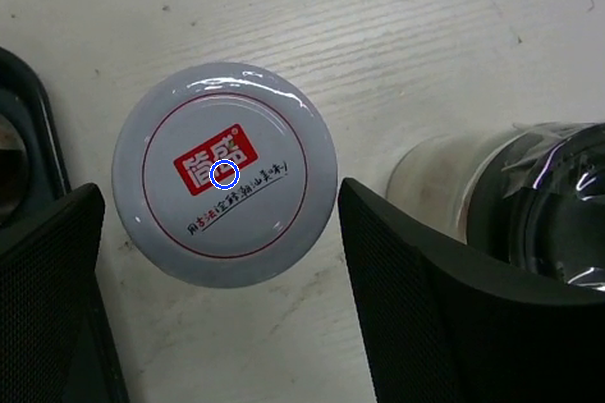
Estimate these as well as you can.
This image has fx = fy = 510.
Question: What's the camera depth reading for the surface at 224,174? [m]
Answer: around 0.135 m

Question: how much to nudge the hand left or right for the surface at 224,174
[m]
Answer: right by 0.002 m

